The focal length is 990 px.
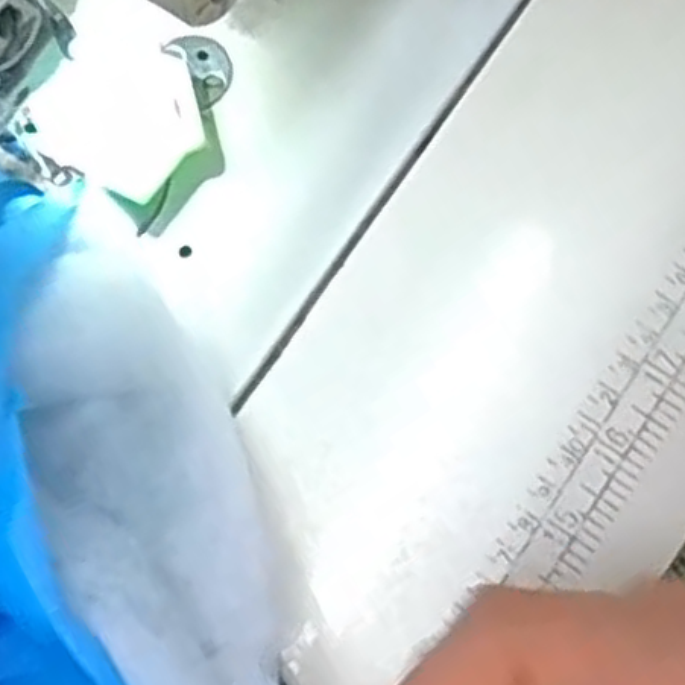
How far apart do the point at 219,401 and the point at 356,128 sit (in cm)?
9.1

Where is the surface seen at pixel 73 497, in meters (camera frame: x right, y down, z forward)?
(-0.069, 0.040, 0.261)

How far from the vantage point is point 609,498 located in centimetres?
26.4

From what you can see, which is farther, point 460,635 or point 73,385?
point 73,385

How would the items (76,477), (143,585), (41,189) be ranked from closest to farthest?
(143,585)
(76,477)
(41,189)

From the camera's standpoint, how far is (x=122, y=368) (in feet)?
0.911

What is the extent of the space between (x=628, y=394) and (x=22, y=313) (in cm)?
16.9

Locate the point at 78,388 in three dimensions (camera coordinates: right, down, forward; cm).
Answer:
(-7.2, 1.2, 27.5)

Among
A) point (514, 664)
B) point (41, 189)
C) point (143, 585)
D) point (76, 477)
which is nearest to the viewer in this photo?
point (514, 664)

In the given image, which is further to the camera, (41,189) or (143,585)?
(41,189)

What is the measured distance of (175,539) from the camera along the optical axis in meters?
0.251

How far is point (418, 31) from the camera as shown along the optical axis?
298mm

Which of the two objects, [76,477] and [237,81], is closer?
[76,477]

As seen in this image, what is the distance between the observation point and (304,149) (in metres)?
0.297

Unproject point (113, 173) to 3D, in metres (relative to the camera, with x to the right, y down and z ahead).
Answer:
(-0.068, -0.050, 0.294)

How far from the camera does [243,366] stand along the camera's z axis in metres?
0.280

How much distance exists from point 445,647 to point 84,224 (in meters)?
0.169

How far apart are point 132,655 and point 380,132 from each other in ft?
0.526

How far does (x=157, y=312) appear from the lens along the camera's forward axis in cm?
28.5

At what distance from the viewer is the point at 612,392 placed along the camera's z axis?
27.0 centimetres

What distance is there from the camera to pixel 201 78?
30.5 cm

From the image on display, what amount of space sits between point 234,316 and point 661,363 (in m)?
0.121

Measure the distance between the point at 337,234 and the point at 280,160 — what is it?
30mm
